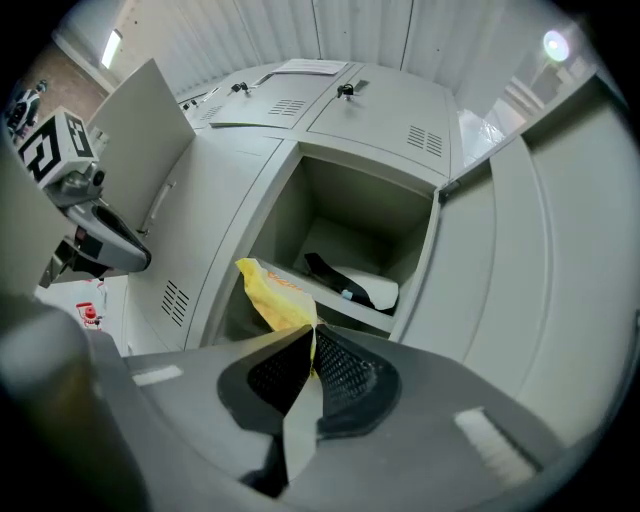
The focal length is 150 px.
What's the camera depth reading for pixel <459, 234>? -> ~135 mm
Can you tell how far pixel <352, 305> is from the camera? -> ~226 mm
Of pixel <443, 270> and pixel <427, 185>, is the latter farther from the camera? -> yes
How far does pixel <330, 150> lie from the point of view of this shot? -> ~220 mm
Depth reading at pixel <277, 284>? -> ~136 mm
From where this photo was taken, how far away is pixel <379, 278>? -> ~326 mm
